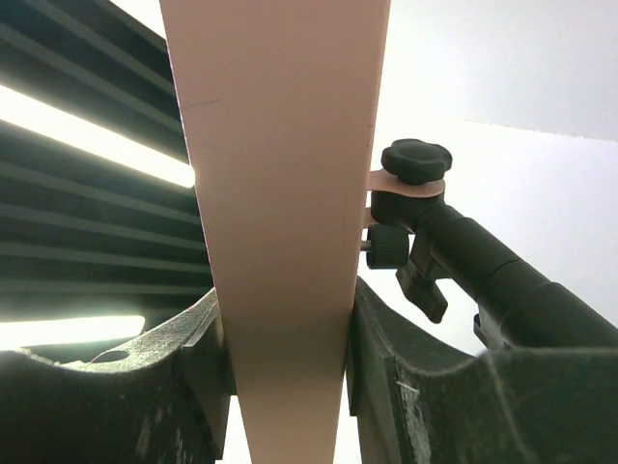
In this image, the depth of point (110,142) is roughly 158.7 cm.
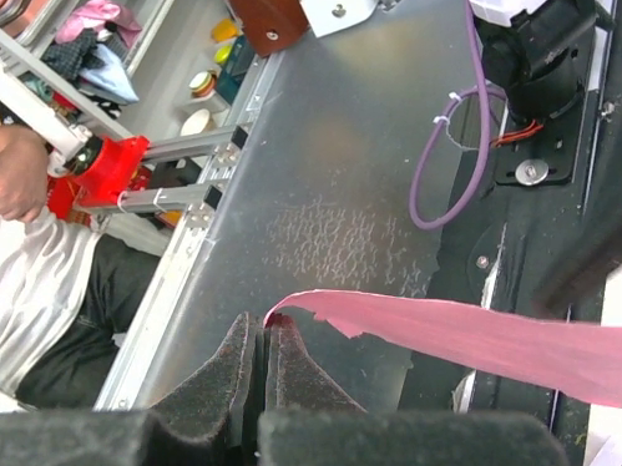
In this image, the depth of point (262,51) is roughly 91.0 cm.
